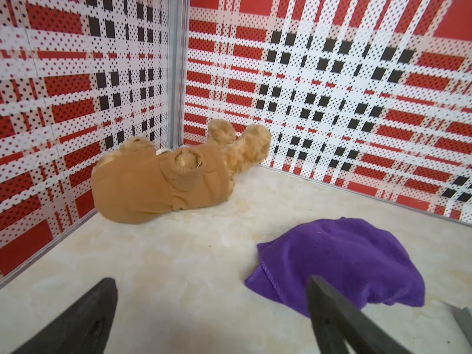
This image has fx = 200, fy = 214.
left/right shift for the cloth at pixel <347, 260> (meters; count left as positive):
-0.150
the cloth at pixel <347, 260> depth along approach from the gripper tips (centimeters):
8.8
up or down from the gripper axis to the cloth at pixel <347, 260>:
down
